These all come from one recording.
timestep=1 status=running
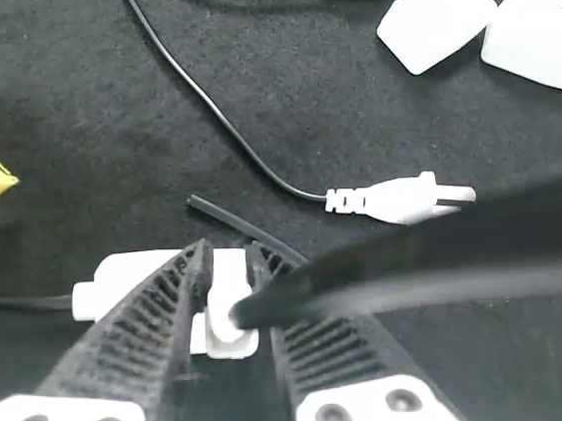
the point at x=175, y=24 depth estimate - 19.0 centimeters.
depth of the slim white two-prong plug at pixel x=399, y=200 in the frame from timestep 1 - 16.8 centimeters.
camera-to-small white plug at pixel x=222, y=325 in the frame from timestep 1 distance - 12.0 centimeters.
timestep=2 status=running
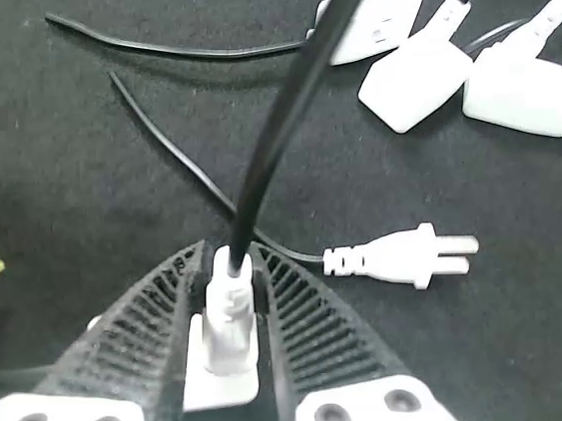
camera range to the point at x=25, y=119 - 18.4 centimeters.
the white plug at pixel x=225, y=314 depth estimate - 12.0 centimeters.
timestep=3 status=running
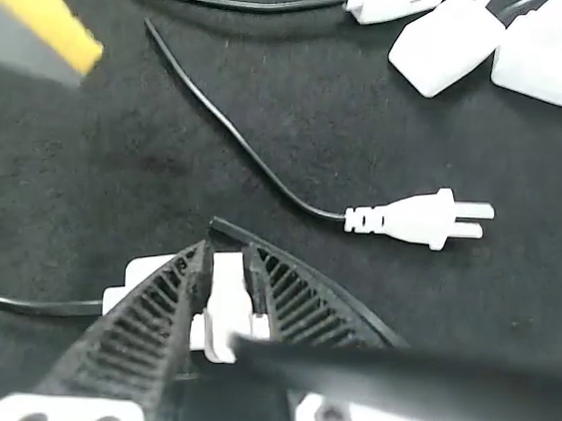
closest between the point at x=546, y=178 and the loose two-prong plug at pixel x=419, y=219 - The loose two-prong plug at pixel x=419, y=219.
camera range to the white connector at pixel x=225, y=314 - 12.2 centimeters.
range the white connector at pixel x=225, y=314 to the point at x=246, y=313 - 0.6 centimeters.
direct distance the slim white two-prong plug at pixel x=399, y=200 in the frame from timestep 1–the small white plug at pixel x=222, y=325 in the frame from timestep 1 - 8.3 centimeters.
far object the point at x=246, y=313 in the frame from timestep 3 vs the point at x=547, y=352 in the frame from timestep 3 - The point at x=547, y=352 in the frame from timestep 3.
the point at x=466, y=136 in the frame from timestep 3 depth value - 20.7 centimeters.
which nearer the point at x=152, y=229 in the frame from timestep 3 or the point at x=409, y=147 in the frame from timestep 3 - The point at x=152, y=229 in the frame from timestep 3.
